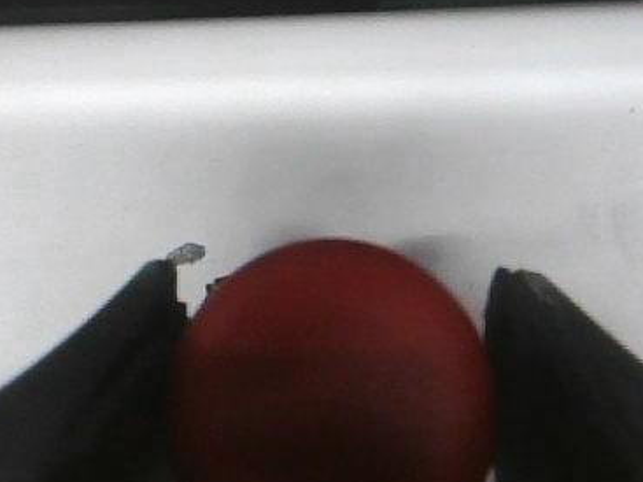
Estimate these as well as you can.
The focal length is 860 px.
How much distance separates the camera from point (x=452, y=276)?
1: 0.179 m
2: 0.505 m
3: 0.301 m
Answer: 1: 0.179 m
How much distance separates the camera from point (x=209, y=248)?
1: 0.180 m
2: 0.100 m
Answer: 1: 0.180 m
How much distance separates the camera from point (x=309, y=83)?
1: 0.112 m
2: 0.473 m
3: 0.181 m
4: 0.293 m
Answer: 3: 0.181 m
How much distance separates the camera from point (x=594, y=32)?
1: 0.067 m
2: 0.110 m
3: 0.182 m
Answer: 3: 0.182 m
